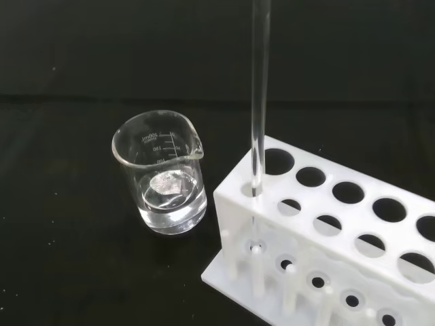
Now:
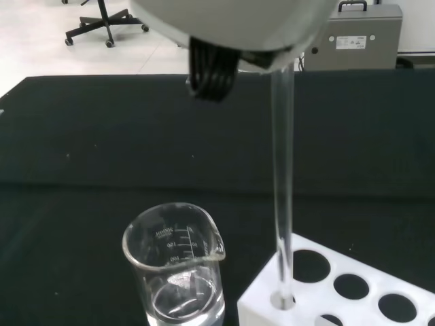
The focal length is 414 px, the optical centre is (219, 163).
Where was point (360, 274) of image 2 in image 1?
[319, 166]
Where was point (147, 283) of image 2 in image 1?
[137, 182]
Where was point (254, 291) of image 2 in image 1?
[228, 183]
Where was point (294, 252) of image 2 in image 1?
[266, 151]
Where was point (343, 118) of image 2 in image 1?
[323, 26]
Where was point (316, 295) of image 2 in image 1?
[280, 184]
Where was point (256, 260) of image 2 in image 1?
[235, 162]
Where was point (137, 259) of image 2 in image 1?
[126, 160]
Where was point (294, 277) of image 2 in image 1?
[266, 172]
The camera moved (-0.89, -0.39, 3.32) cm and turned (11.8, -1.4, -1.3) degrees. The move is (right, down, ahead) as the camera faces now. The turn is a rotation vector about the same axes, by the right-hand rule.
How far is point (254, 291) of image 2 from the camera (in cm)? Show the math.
In image 1: (228, 183)
Lens distortion: small
With the camera's turn undone = (228, 183) rotated by (-11.8, 1.4, 1.3) degrees = (237, 271)
Shift in y = 271 - 291 = -20 px
Pixels from centre = 271 - 163 = 108 px
Depth = (focal length * move down - pixels from centre * move ahead) / shift = (414 * (-0.39) - 108 * 3.32) / (-20) = (-161.46 - 358.56) / (-20) = -520.02 / (-20) = 26.0 cm
